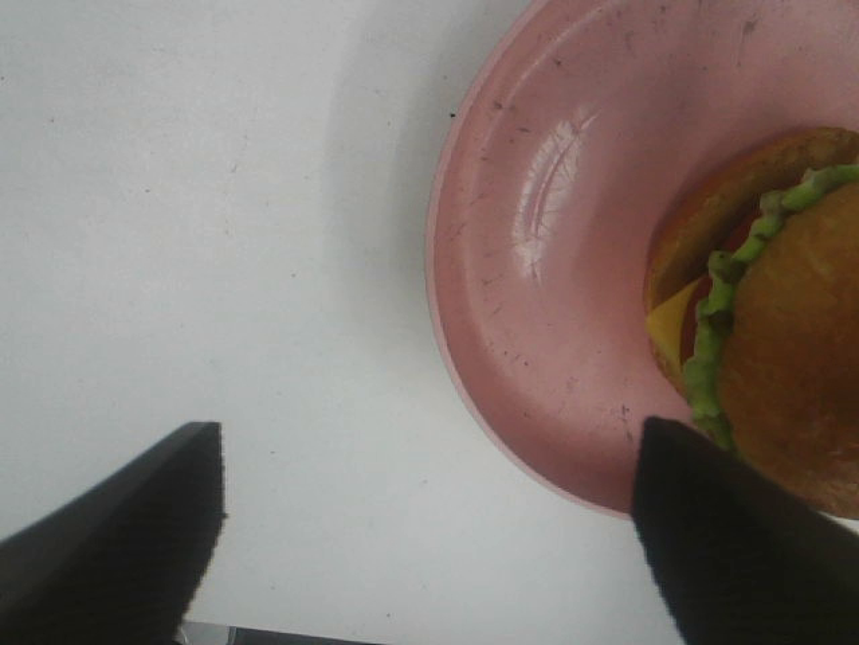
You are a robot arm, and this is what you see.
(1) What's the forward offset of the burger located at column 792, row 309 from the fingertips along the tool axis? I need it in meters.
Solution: 0.063 m
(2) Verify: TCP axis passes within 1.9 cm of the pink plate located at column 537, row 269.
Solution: no
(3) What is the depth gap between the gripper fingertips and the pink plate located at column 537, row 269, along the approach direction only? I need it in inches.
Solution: 5.3 in
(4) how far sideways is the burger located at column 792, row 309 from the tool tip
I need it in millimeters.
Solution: right 97 mm
